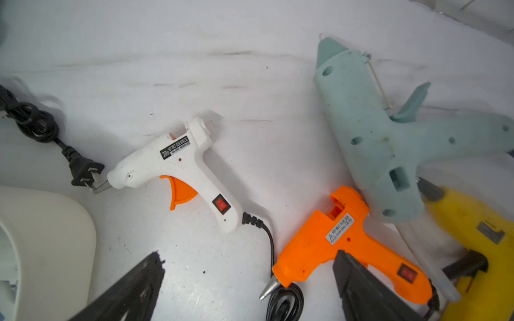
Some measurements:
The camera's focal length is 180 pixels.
The approach-axis offset between the TCP and the white gun located at 181,167 is 8.3 cm.
Right now, the black plug is 19.1 cm from the gripper tips.
I can touch the big mint gun located at 375,138 with my fingertips by moving 9.8 cm right, 3.8 cm up and 7.5 cm forward.
Centering the tool tip on the white gun located at 181,167 calls for a sideways translation of 6.6 cm left.
Aligning the TCP with the orange gun located at 319,244 requires a shift to the right.
